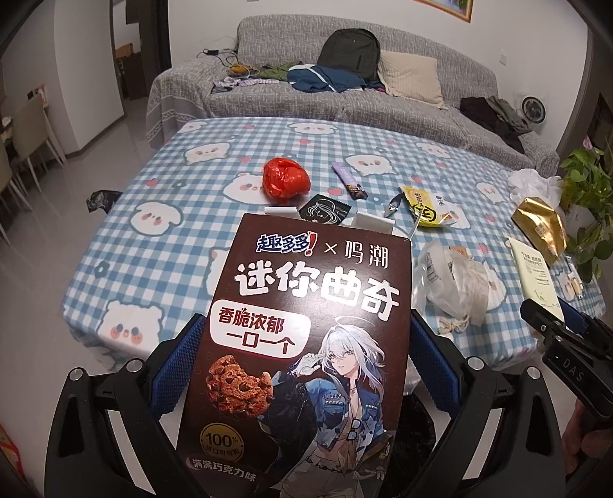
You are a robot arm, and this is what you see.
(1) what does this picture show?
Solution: a robot-style gripper holding a package of mini cookies in front of a cloth-covered table, with a grey sofa behind it.
(2) How far does the brown cookie box near 306,346 lie from the point of view of this shot?
Solution: Around 90 millimeters.
(3) Give me the range from the camera to the spot at pixel 309,166.
Solution: Around 430 millimeters.
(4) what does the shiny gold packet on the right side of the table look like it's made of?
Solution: it looks like foil or shiny plastic wrapping.
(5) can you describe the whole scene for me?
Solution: a gripper is holding up a dark brown package with a cookie and a white-haired anime character on it, in front of a table in a living room. the table has a checked cloth with cartoon animal faces and a scatter of small items like a red bundle, a yellow packet and some clear plastic. behind it is a grey sofa with a backpack, a cushion and some clothes on it, and there's a leafy plant on the right.
